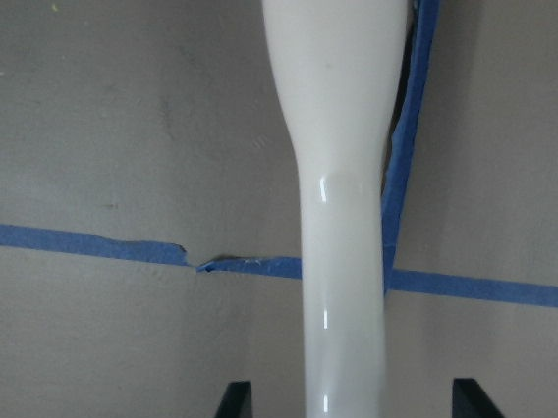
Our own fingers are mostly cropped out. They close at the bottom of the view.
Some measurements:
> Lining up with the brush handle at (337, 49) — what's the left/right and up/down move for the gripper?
0.6 centimeters left and 11.0 centimeters up
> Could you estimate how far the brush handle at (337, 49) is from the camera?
roughly 11.7 centimeters
